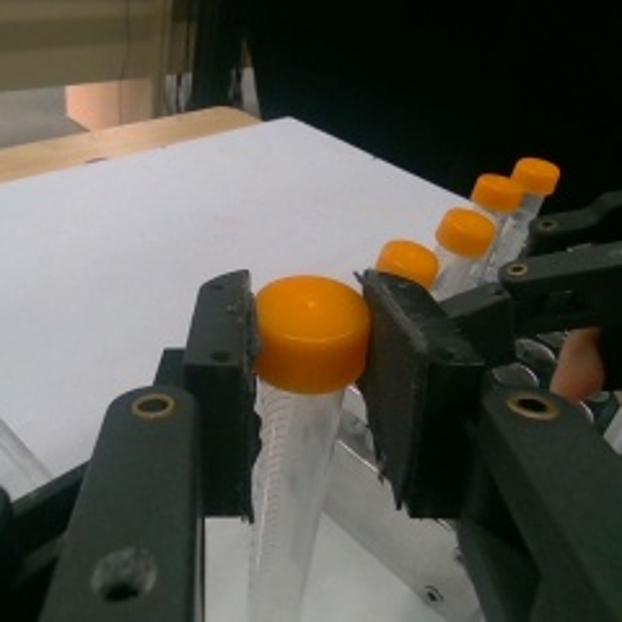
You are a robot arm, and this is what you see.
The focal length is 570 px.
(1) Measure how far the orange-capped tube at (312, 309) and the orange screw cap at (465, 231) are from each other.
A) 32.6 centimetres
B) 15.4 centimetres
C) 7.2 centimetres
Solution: B
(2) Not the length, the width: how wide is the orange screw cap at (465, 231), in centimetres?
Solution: 2.0 centimetres.
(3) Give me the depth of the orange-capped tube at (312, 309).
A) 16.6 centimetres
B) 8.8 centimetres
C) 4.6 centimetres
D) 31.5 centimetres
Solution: B
